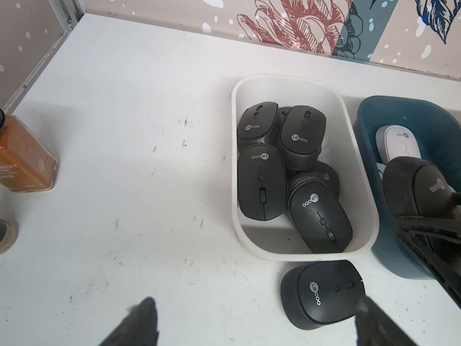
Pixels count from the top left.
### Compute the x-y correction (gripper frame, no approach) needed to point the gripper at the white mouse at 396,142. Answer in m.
right: 0.22 m / down: 0.05 m

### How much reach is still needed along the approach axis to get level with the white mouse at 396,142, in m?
approximately 0.29 m

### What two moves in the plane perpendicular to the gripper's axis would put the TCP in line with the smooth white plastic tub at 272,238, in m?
right: 0.02 m / down: 0.12 m

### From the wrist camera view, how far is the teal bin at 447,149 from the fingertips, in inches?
approximately 16 in

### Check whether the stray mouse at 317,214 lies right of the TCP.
yes

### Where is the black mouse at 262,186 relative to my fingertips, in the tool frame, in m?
right: 0.01 m / down: 0.05 m / forward: 0.17 m

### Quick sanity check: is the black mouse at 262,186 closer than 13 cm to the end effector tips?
no

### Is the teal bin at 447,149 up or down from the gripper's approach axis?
down

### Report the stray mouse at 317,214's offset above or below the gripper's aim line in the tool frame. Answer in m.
down: 0.08 m

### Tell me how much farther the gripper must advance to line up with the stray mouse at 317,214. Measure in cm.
approximately 16 cm

